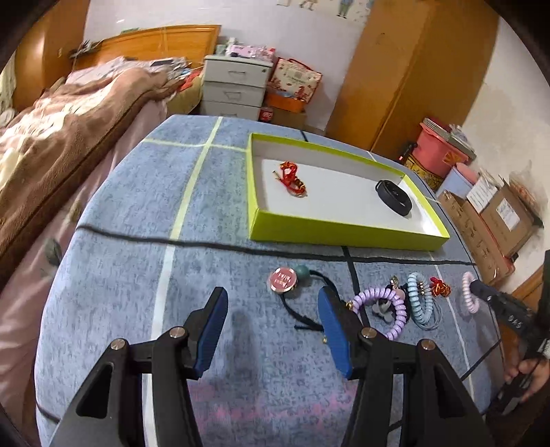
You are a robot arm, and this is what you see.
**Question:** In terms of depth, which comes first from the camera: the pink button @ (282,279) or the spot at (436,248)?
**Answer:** the pink button @ (282,279)

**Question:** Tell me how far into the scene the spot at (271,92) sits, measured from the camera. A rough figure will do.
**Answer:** 126 cm

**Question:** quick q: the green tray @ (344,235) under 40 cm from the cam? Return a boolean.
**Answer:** true

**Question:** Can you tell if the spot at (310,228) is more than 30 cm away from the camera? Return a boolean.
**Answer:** false

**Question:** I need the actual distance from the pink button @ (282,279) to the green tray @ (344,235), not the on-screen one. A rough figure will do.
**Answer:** 7 cm

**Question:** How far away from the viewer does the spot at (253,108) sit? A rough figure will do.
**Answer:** 114 cm

